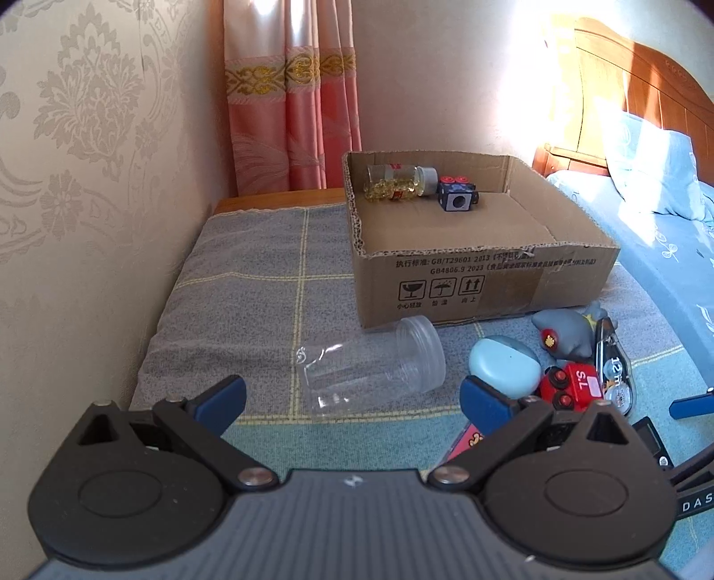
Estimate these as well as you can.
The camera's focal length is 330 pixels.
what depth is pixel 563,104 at 79.0 centimeters
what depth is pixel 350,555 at 4.0 centimeters
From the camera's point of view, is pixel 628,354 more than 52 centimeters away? no
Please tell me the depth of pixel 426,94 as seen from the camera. 94.4 centimeters
